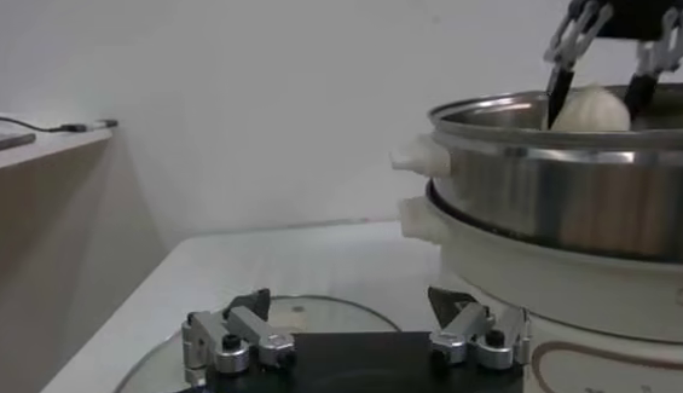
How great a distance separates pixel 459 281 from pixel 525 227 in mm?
92

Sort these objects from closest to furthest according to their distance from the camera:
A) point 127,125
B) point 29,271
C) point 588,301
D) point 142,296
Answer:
1. point 588,301
2. point 142,296
3. point 127,125
4. point 29,271

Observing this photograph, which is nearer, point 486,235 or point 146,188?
point 486,235

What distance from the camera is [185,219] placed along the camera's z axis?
28.34 inches

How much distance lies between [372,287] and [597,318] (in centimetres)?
28.1

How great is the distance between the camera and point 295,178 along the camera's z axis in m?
0.69

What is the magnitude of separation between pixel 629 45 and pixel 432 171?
0.52 meters

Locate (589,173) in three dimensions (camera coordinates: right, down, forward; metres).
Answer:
(0.141, -0.013, 0.228)

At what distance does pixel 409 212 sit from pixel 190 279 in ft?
1.17

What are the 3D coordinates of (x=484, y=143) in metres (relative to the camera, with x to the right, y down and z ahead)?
(0.095, -0.036, 0.269)

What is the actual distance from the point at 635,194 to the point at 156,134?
2.183 feet

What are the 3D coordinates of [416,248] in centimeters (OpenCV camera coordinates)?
(11.2, 7.8, 60.0)

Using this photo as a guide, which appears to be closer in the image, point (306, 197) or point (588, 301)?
point (588, 301)

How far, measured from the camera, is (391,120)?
0.66m

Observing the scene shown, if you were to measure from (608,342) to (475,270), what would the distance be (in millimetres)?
95

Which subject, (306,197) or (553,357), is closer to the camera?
(553,357)

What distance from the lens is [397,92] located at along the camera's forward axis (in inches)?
25.36

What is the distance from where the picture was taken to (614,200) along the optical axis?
0.742ft

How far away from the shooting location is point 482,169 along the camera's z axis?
0.28 m

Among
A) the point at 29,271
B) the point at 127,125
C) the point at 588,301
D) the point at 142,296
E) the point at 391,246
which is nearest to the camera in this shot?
the point at 588,301

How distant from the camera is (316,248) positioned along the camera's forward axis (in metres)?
0.63

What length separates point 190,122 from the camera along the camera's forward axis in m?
0.66

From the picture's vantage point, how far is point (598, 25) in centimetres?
35.3
